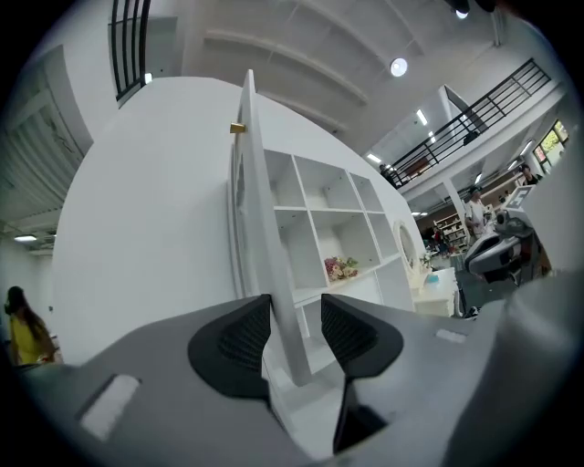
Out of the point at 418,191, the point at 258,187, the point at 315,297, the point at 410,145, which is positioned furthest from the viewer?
the point at 410,145

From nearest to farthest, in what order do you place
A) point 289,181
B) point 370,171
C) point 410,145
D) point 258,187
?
point 258,187 → point 289,181 → point 370,171 → point 410,145

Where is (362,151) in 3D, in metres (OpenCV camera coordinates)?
(2.490, -2.935, 4.279)

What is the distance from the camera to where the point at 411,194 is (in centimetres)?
326.8

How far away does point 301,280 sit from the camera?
1.950 feet

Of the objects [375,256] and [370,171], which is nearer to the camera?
[375,256]

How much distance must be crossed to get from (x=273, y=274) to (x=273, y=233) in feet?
0.111

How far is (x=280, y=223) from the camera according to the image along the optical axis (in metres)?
0.595

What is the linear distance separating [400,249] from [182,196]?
1832mm

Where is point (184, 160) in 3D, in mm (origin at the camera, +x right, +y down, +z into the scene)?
(-579, -386, 569)

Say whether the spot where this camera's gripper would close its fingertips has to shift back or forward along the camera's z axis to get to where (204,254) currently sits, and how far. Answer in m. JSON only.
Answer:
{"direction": "forward", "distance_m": 0.386}

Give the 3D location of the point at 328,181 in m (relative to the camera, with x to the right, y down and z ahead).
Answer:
(0.235, -0.351, 0.906)

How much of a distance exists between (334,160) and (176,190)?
1.334 meters

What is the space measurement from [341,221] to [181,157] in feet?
3.220

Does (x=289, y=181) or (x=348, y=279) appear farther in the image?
(x=289, y=181)

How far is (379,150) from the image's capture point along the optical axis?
432.6 centimetres

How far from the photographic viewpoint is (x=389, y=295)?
85.5cm

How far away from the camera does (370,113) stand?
3323 millimetres

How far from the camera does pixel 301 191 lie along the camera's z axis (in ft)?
1.850

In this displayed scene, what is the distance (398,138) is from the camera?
12.308 feet

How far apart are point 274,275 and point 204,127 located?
1108mm

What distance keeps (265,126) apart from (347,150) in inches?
44.36

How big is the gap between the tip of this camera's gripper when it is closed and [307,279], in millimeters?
472

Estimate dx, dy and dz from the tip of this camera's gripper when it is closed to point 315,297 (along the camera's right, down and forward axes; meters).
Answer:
(0.060, 0.157, 0.306)

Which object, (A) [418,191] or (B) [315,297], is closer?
(B) [315,297]

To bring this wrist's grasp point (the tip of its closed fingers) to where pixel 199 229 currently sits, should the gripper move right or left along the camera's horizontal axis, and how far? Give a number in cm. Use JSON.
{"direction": "left", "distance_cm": 40.8}

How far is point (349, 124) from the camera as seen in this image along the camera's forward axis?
390.6 centimetres
